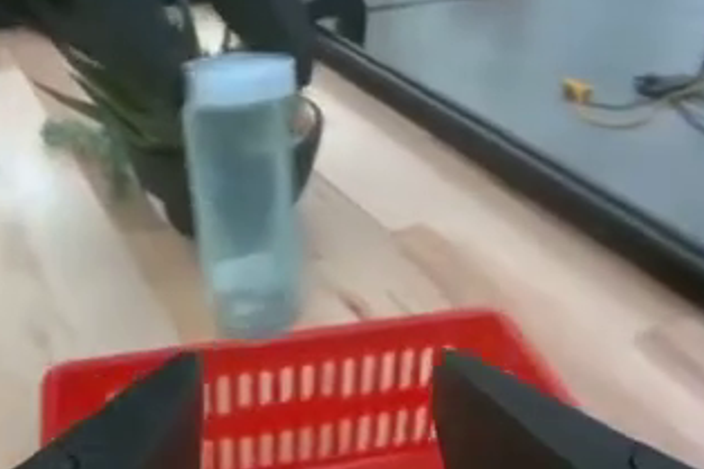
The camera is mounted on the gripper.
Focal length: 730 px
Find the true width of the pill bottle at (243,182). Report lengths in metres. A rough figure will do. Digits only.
0.02
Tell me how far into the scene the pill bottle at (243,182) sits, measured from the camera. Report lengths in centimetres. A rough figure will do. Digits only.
16
